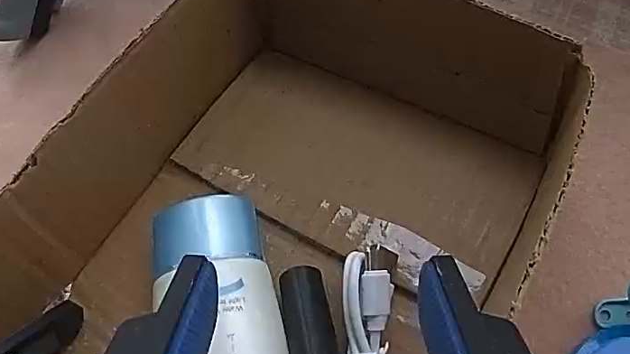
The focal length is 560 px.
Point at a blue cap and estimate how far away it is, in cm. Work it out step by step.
Location: (215, 226)
Edges: (152, 241), (256, 223)
Size in the image = √((256 − 152)² + (241 − 223)²) = 106 px
Real size ≈ 4.1 cm
Depth = focal length × real size / size in the image = 560 × 4.1 / 106 = 21.7 cm
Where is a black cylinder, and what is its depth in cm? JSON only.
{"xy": [310, 332], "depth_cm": 18.1}
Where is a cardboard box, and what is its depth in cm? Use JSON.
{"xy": [415, 120], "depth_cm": 24.8}
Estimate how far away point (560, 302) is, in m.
0.195
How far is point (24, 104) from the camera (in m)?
0.303
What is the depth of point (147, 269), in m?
0.227
